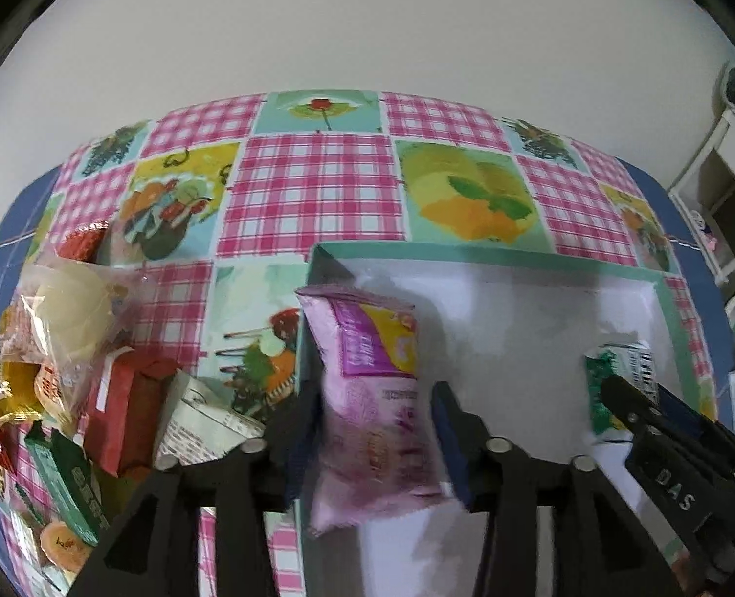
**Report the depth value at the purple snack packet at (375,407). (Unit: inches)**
3.8 inches

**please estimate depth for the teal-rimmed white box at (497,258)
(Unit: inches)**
6.5 inches

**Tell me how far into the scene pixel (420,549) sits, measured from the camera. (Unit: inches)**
4.2 inches

